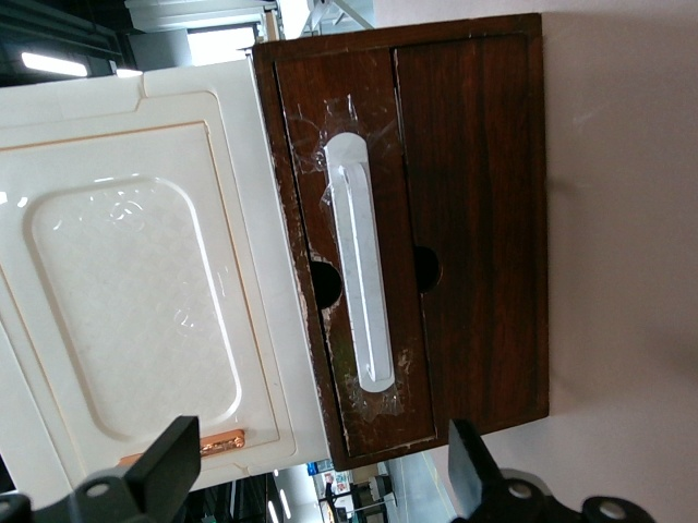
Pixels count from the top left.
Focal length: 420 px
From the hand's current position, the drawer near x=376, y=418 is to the right.
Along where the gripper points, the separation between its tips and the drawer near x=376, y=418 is 19.6 cm.
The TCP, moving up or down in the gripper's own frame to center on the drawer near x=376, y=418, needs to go 11.7 cm down.
